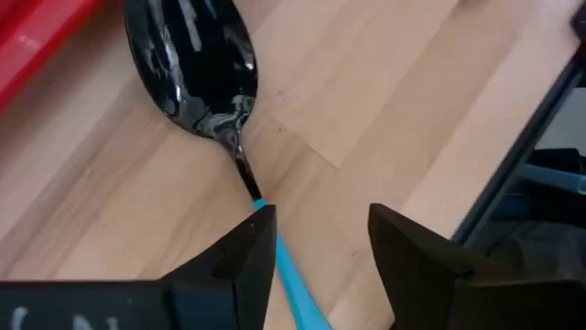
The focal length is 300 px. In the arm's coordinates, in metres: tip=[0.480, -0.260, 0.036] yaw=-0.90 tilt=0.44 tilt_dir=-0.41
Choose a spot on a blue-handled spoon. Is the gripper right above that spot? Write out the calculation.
Blue-handled spoon: pixel (198, 64)
Going straight down, the gripper lands at: (291, 199)
Error right in the picture ≈ -0.040 m
Error up in the picture ≈ 0.055 m
Picture right, in the arm's axes = (cos(yaw), sin(yaw)) = (cos(-0.90), sin(-0.90)) = (0.622, -0.783)
Picture up, in the arm's axes = (-sin(yaw), cos(yaw)) = (0.783, 0.622)
Move = error right × picture right + error up × picture up = -0.040 × (0.622, -0.783) + 0.055 × (0.783, 0.622) = (0.018, 0.066) m
New position = tip + move = (0.480, -0.260) + (0.018, 0.066) = (0.498, -0.194) m
Distance to move = √(0.018² + 0.066²) = 0.068 m
Lined up (within 0.02 m)? 0.068 ≥ 0.02, so no
